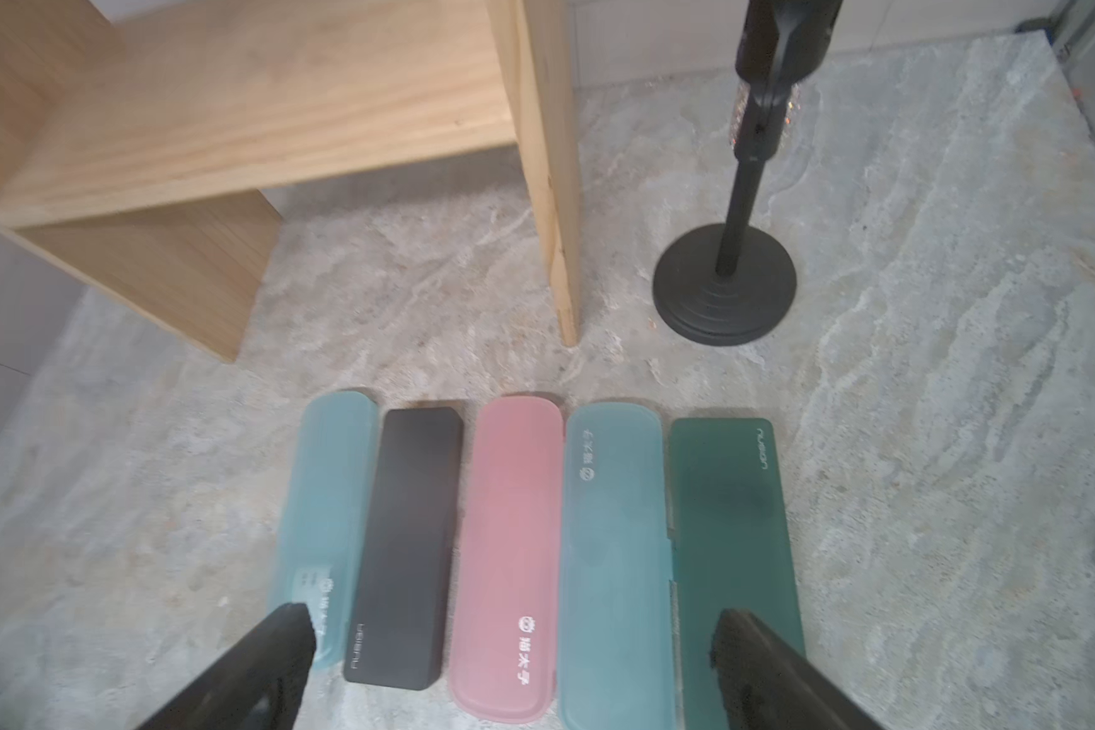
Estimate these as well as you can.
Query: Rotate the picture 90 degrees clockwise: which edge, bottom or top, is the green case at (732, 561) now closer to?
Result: Bottom
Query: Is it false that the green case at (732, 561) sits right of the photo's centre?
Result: No
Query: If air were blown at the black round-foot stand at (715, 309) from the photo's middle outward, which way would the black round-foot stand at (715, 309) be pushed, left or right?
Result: Right
